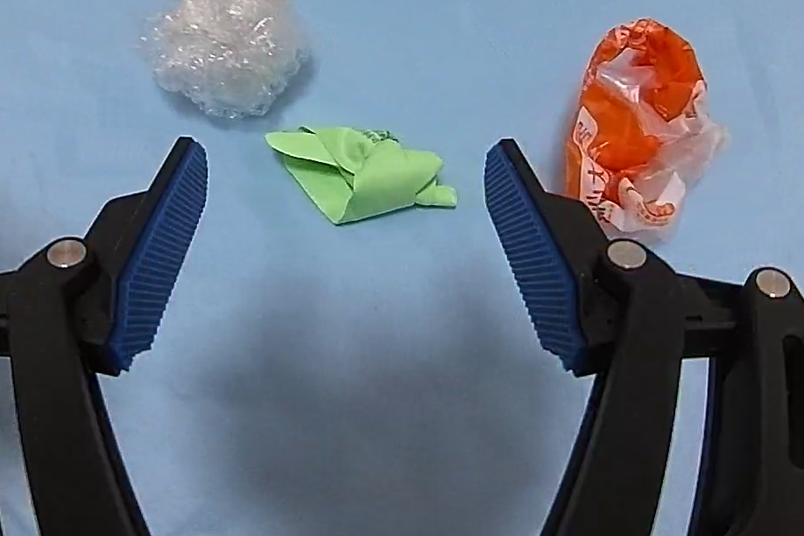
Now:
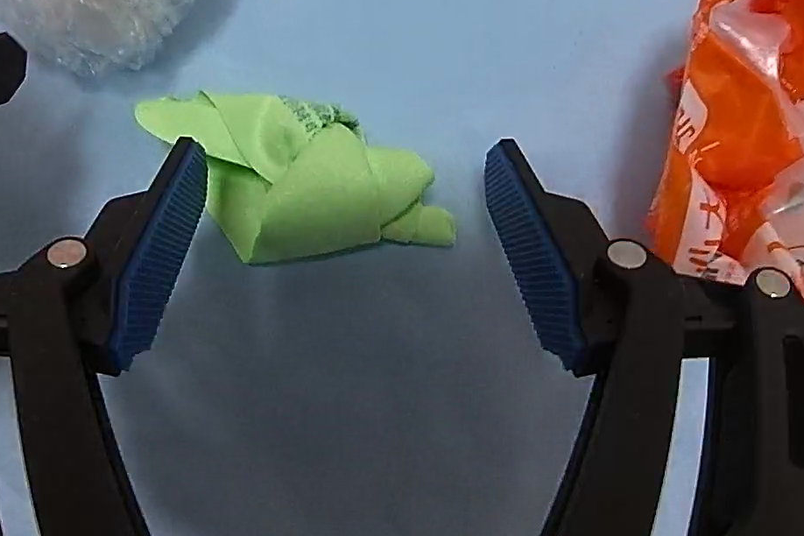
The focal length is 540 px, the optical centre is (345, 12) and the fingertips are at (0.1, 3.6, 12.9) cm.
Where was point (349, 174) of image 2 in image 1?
[396, 166]
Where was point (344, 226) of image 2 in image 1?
[394, 197]
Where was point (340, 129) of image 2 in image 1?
[390, 141]
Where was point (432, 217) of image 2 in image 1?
[442, 190]
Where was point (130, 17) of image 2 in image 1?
[260, 84]
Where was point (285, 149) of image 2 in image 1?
[360, 154]
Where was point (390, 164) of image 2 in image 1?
[419, 159]
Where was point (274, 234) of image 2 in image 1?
[357, 199]
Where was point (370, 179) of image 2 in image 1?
[409, 169]
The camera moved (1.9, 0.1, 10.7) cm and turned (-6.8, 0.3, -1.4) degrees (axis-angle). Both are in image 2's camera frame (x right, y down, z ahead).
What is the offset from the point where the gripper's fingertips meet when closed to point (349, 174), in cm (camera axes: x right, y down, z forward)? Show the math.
Match in image 1: (396, 166)
Lens distortion: small
Corrected for the turn = (396, 166) rotated by (6.8, -0.3, 1.4) degrees = (389, 100)
Parallax in y = 100 - 174 = -74 px
Pixels from centre = 100 - 12 = 88 px
Depth = (focal length · move down - pixels from centre · move ahead) / parallax = (540 · 0.1 - 88 · 10.7) / (-74) = (54 - 941.6) / (-74) = -887.6 / (-74) = 12.0 cm
Right of the camera = (x - centre x) · depth / focal length = (349 - 345) · 12.0 / 540 = 0.1 cm
Down from the camera = (y - centre y) · depth / focal length = (174 - 12) · 12.0 / 540 = 3.6 cm
From the fingertips = (right, down, depth) - fingertips = (0.1, 3.6, 12.0) - (0.1, 3.6, 12.9) = (0.0, 0.0, -0.9) cm
Is that point where the fingertips would close? yes
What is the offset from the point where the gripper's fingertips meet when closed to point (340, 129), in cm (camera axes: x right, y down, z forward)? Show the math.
Match in image 1: (390, 141)
Lens distortion: small
Corrected for the turn = (390, 141) rotated by (6.8, -0.3, 1.4) degrees = (384, 76)
Parallax in y = 76 - 129 = -53 px
Pixels from centre = 76 - 12 = 64 px
Depth = (focal length · move down - pixels from centre · move ahead) / parallax = (540 · 0.1 - 64 · 10.7) / (-53) = (54 - 684.8) / (-53) = -630.8 / (-53) = 11.9 cm
Right of the camera = (x - centre x) · depth / focal length = (340 - 345) · 11.9 / 540 = -0.1 cm
Down from the camera = (y - centre y) · depth / focal length = (129 - 12) · 11.9 / 540 = 2.6 cm
From the fingertips = (right, down, depth) - fingertips = (-0.1, 2.6, 11.9) - (0.1, 3.6, 12.9) = (-0.2, -1.0, -1.0) cm
Is that point where the fingertips would close? maybe
